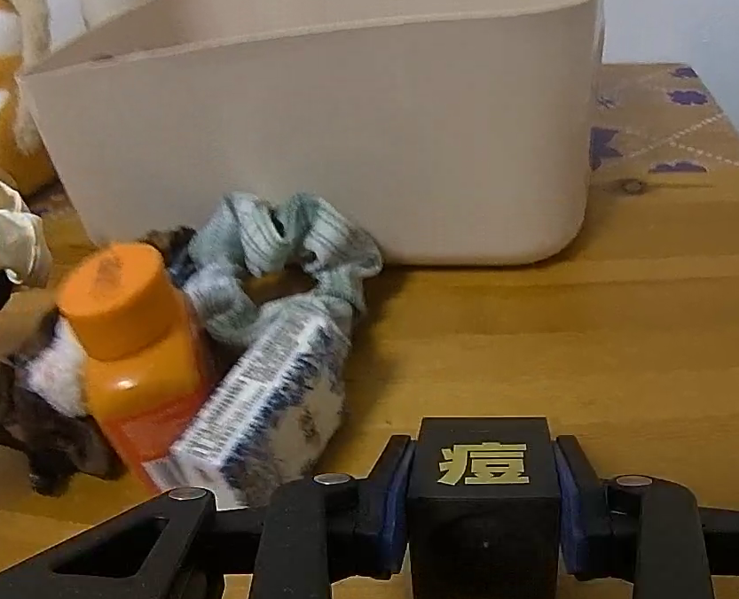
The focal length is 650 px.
(1) Tell me how far it is between the table at pixel [623, 344] and the spot at pixel [658, 368].
Solution: 1.9 centimetres
(2) How far is the spot at pixel [690, 56] beyond the orange bottle at pixel [135, 353] as seen from the camera?
Solution: 28.2 centimetres
(3) Where in the image can you see a small black cube?
Solution: [485, 521]
(4) Calculate the distance from the spot at pixel [279, 443] to the blue striped scrunchie at pixel [286, 246].
Solution: 8.4 centimetres
